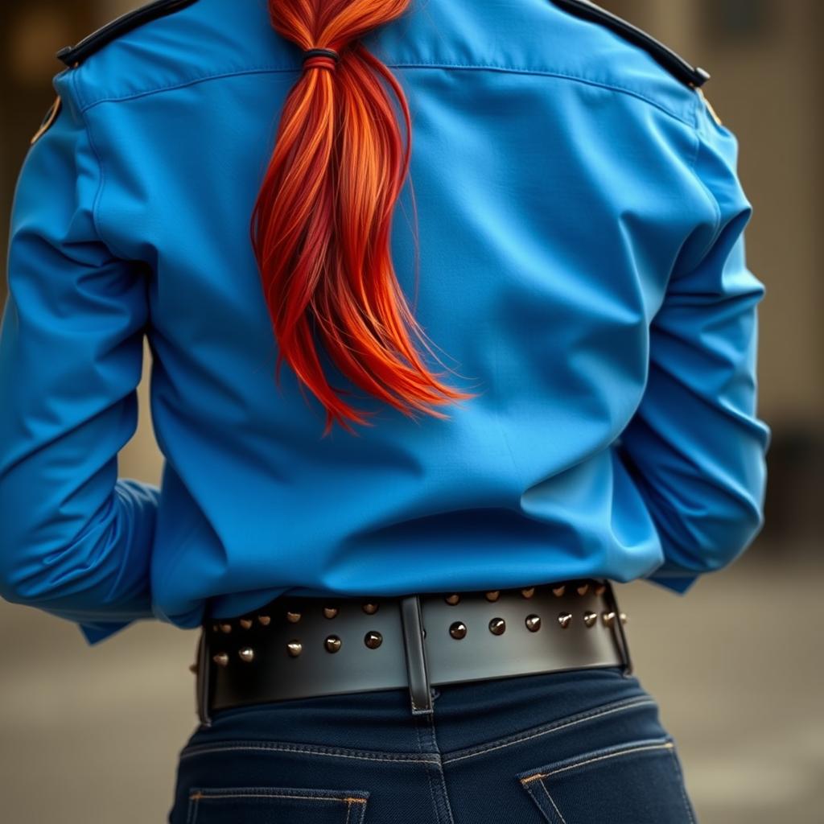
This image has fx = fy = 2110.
The scene depth at the black leather belt at (406, 641) is 1.3 metres.
The scene depth at the rolled shirt sleeve at (705, 389) is 1.4 metres.
The scene depth at the surface at (107, 169) is 1.3 metres.
The scene depth at the surface at (171, 506) is 1.4 metres.
The scene depth at the surface at (712, 166) is 1.4 metres.
